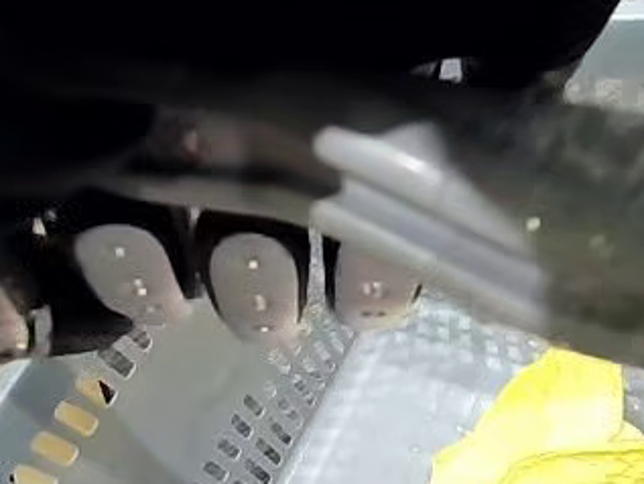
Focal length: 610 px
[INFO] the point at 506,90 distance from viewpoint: 3 inches.
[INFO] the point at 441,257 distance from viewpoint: 3 inches.
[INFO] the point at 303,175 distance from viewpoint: 3 inches.
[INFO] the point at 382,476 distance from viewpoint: 12 inches.
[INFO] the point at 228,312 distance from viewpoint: 4 inches.
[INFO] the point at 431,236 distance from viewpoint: 3 inches.
